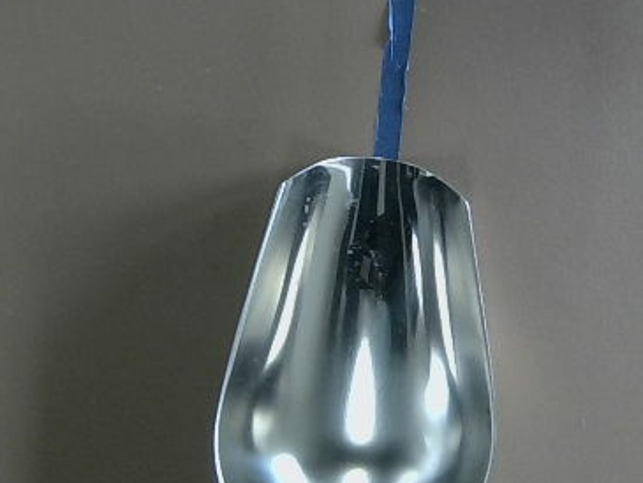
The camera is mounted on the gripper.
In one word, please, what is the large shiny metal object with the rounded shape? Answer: Scoop
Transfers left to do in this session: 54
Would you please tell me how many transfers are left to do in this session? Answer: There are 54 transfers left to do.
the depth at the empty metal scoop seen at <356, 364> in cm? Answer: 30.0
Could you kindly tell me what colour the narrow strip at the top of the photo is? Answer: Blue
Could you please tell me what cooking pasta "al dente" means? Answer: Cooked but still firm
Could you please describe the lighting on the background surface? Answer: Dim, with soft shadows
